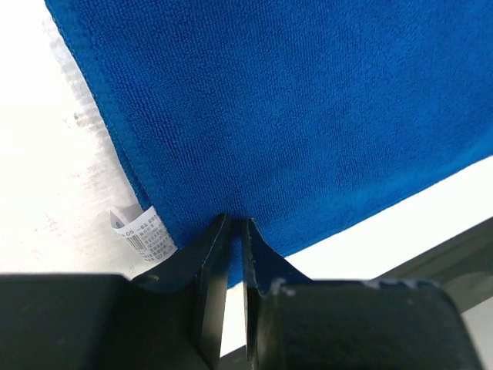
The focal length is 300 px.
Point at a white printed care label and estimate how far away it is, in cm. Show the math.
Position in the image: (142, 230)
Edge pixels: (126, 241), (160, 221)
Span in pixels = sqrt((160 - 126)^2 + (241 - 221)^2) = 39 px
Real span ≈ 1.7 cm
Depth = focal length * real span / span in pixels = 300 * 1.7 / 39 = 13.1 cm
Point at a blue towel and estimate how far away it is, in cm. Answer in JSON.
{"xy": [300, 116], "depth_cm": 13.7}
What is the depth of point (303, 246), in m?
0.177
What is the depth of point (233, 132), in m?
0.130
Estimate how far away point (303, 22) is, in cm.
11.7
